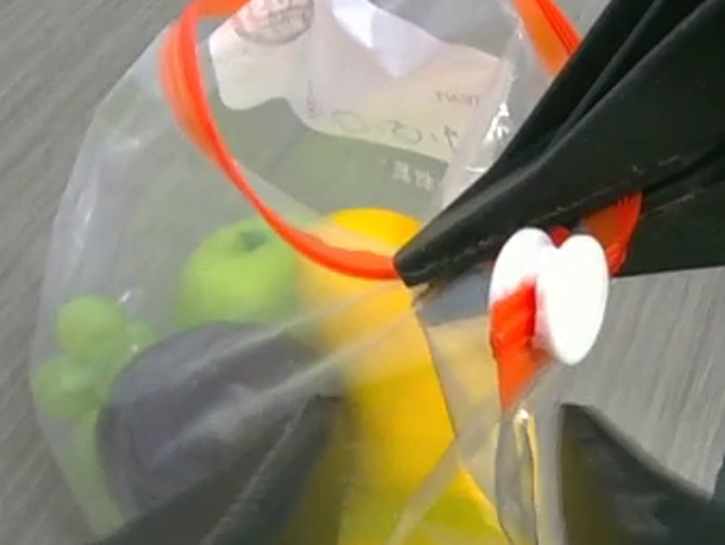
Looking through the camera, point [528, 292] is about 0.11 meters away.
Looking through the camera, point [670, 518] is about 0.09 meters away.
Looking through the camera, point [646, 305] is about 0.45 meters away.
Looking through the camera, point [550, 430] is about 0.41 meters away.
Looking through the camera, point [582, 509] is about 0.12 meters away.
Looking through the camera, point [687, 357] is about 0.44 meters away.
